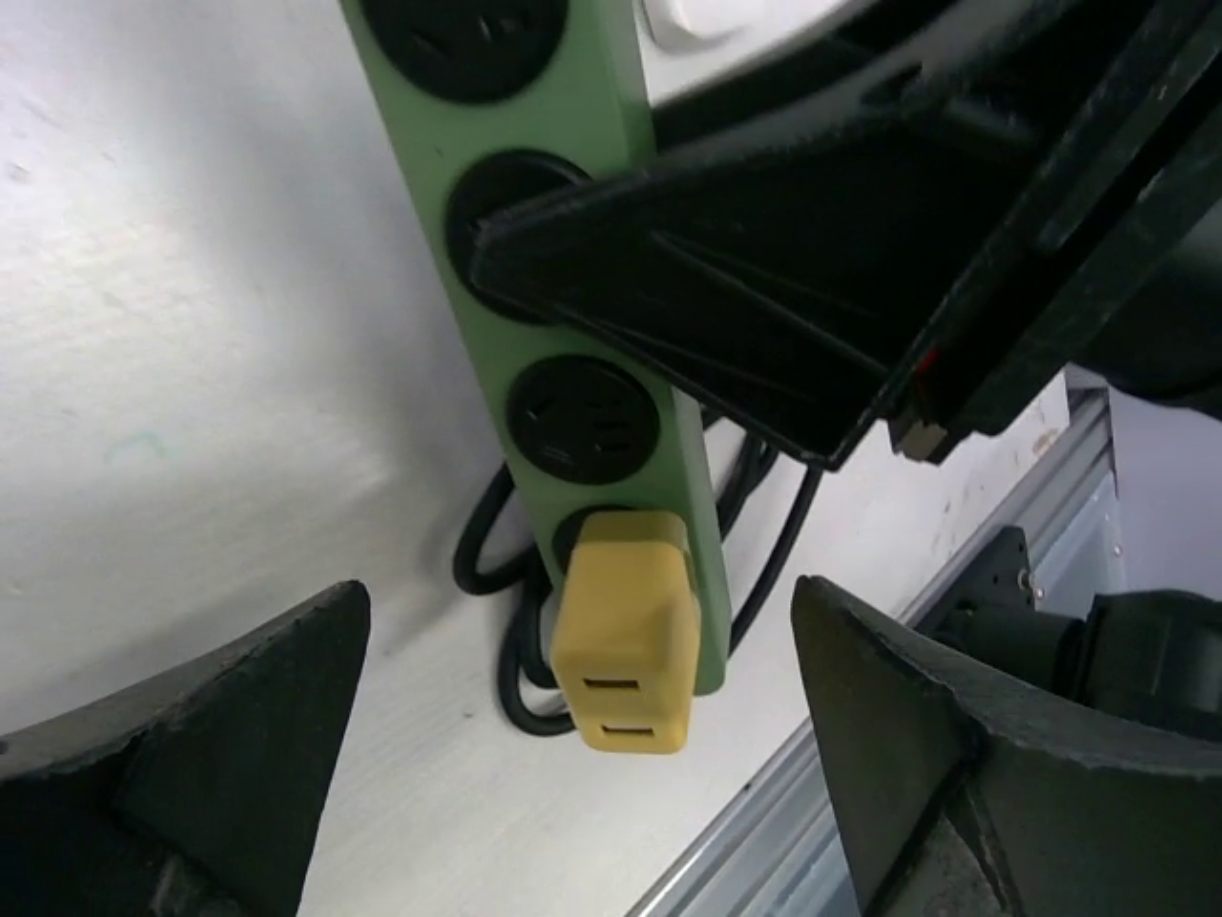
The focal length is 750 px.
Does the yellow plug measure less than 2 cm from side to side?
No
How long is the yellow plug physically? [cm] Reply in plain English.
Estimated 5.7 cm.
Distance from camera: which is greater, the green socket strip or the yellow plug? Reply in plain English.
The yellow plug, by depth.
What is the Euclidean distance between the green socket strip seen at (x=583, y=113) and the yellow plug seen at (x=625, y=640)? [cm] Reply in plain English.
Around 10.4 cm, point to point.
